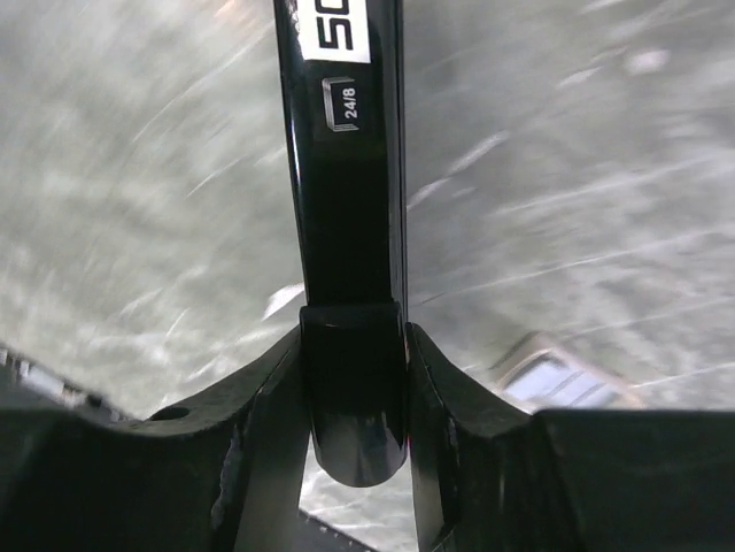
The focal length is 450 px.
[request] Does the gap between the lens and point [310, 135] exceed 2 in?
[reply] yes
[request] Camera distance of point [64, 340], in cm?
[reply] 19.3 cm
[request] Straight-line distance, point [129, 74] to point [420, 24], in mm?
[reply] 84 mm
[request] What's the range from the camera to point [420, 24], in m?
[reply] 0.121 m
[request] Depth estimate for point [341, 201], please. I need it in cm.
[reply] 10.9 cm
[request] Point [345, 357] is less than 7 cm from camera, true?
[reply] no
